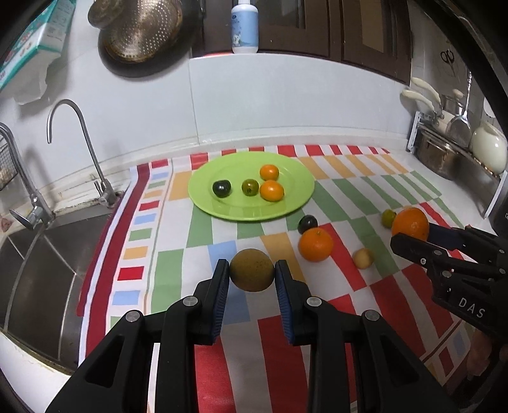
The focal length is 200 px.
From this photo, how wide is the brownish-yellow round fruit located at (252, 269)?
About 0.027 m

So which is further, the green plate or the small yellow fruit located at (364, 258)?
The green plate

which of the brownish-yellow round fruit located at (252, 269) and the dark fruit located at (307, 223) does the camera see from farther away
The dark fruit

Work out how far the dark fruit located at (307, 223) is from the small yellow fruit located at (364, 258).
About 0.086 m

